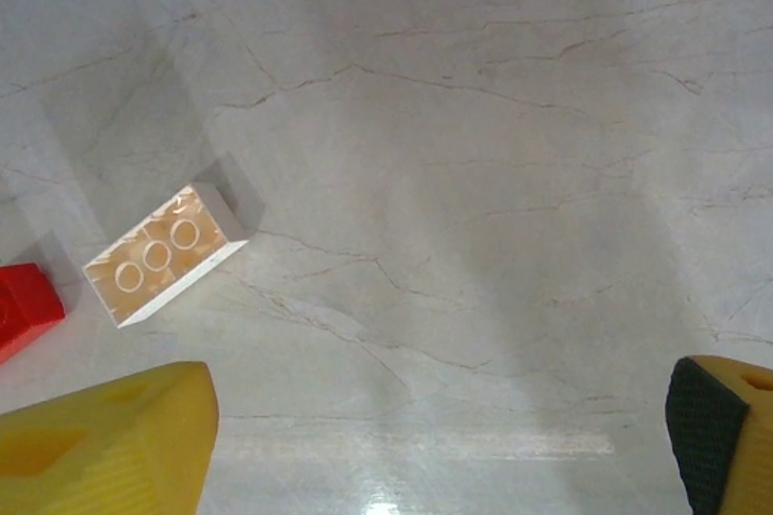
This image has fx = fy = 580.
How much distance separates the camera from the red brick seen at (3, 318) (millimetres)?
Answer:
It's 259 millimeters away.
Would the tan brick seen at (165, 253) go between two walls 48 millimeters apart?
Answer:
yes
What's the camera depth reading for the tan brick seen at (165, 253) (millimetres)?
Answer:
248 millimeters or so.
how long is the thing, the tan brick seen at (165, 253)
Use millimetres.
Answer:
It's 68 millimeters long.
